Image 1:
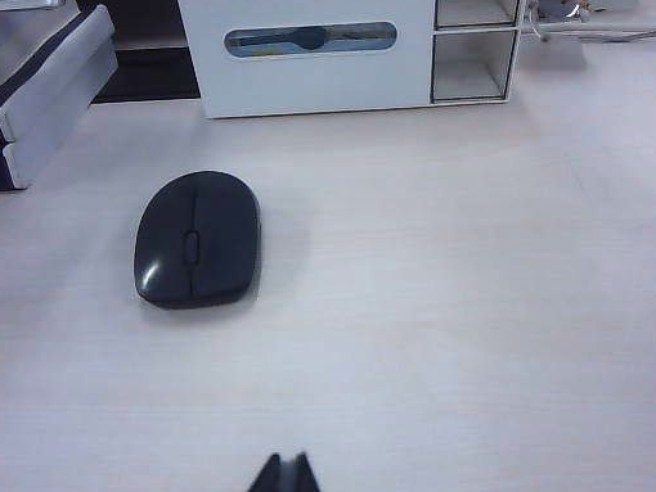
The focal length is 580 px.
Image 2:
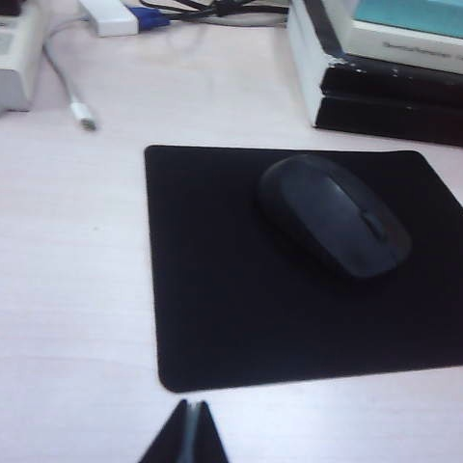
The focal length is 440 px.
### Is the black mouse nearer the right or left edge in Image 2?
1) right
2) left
1

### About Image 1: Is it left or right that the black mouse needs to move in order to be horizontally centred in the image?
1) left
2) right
2

